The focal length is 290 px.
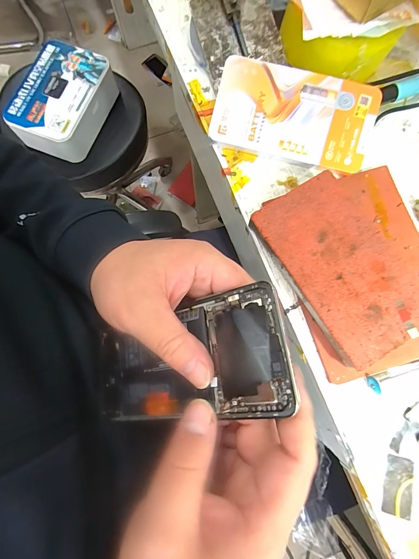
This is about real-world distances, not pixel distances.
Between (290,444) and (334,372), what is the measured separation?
0.157 meters

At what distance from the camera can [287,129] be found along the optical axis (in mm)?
310

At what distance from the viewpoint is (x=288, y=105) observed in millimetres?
307

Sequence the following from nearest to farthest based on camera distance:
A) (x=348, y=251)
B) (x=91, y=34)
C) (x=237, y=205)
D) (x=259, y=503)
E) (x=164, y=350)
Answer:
(x=259, y=503) < (x=164, y=350) < (x=348, y=251) < (x=237, y=205) < (x=91, y=34)

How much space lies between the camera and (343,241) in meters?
0.277

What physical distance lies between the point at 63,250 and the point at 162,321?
0.371 ft

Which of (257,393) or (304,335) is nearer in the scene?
(257,393)

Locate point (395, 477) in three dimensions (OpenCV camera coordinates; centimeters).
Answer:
(17.5, 18.6, 26.8)

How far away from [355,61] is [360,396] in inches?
13.49

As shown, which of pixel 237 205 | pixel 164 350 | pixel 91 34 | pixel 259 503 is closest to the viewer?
pixel 259 503

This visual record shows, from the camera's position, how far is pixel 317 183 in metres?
0.290

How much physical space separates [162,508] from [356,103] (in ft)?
1.260

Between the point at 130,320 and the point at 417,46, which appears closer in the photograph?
the point at 130,320

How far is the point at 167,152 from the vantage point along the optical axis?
1.215 metres

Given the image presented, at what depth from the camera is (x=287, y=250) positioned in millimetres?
277

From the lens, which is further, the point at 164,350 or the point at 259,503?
the point at 164,350

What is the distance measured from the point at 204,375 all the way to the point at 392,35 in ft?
1.289

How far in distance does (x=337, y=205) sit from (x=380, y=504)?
0.285 m

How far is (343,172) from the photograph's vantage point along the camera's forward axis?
1.036 feet

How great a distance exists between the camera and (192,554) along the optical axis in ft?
0.428

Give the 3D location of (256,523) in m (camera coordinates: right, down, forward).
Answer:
(0.022, 0.114, 0.133)

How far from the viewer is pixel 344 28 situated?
0.951ft

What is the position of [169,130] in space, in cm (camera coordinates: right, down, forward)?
(-17.0, -62.5, 119.9)
